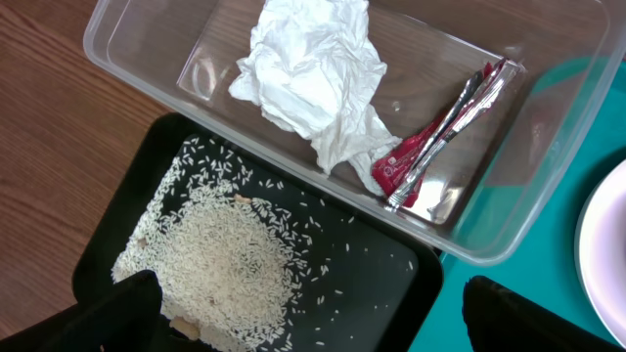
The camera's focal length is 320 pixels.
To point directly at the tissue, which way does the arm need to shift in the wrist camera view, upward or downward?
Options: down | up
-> up
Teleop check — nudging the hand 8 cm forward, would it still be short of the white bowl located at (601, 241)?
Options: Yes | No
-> Yes
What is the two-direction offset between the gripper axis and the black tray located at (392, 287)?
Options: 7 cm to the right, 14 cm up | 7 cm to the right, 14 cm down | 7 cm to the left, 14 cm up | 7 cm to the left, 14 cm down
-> 7 cm to the right, 14 cm down
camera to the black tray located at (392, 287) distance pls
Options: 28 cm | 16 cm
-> 28 cm
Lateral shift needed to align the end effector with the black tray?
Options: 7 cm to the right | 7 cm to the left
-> 7 cm to the right
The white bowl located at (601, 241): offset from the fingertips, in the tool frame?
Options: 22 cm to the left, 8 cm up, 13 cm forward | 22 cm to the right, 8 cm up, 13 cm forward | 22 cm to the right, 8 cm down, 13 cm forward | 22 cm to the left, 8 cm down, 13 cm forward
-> 22 cm to the right, 8 cm down, 13 cm forward
